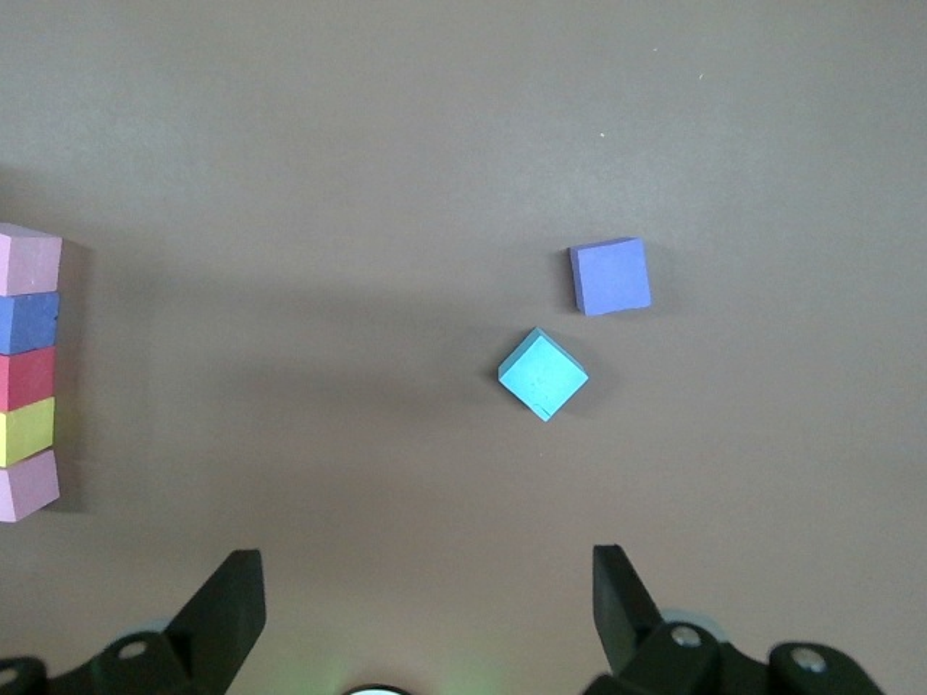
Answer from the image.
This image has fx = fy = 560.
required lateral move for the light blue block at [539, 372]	Right
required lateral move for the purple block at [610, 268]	Right
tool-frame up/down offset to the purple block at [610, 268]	Up by 0.09 m
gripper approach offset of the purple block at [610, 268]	0.35 m
